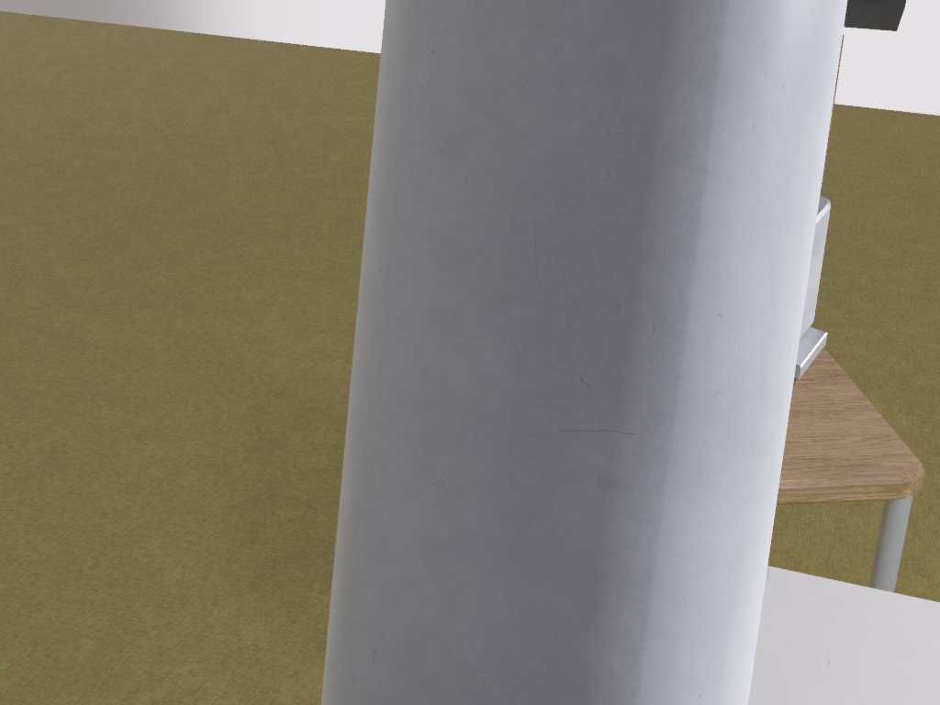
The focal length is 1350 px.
[request] Between point (27, 397) and point (520, 488), which is at greater depth?
[reply] Point (27, 397).
[request] Need to know the nearer one: point (54, 517) or point (569, 307).
[reply] Point (569, 307), by the look of it.
[request] Work out which of point (833, 139) and point (522, 468) is closer to the camera.
[reply] Point (522, 468) is closest.
[request] How far is point (522, 468) to point (520, 488)?
[reply] Just about 0.003 m.
